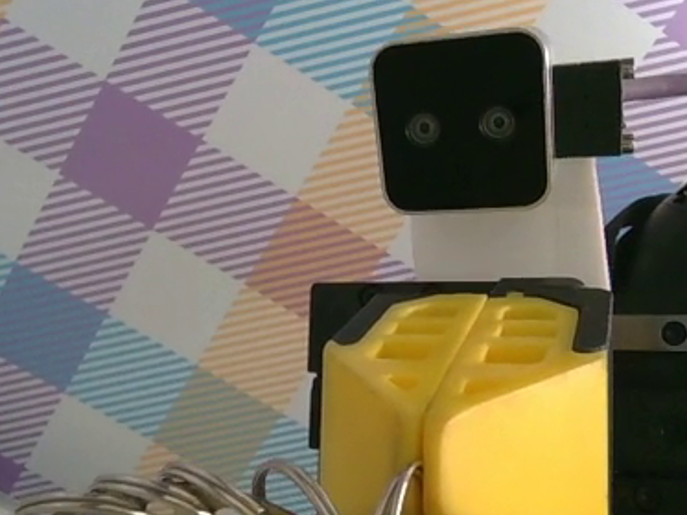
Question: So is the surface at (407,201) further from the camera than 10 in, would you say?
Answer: nope

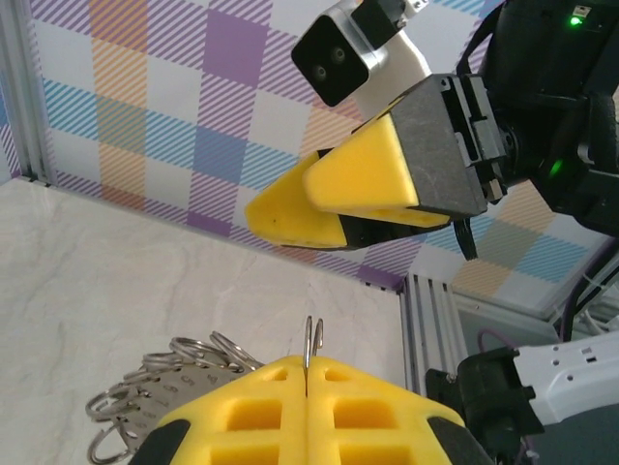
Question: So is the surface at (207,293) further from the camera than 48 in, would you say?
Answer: nope

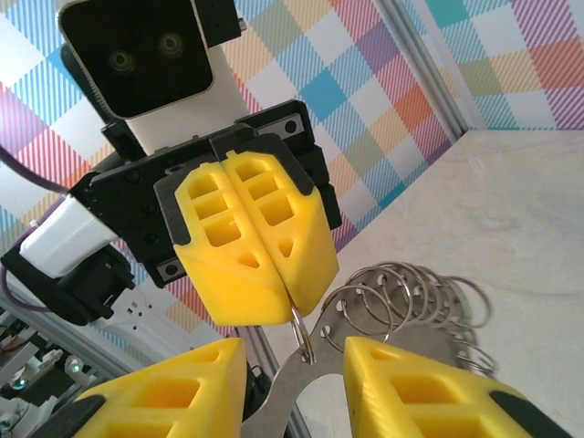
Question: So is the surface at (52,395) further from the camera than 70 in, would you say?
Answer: nope

